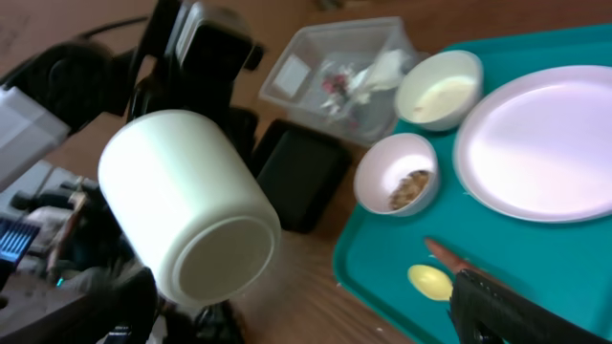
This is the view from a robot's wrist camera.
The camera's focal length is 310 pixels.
1. how far to the white-pinkish plate @ 532,158 from the fingertips
(in millimetres)
366 mm.
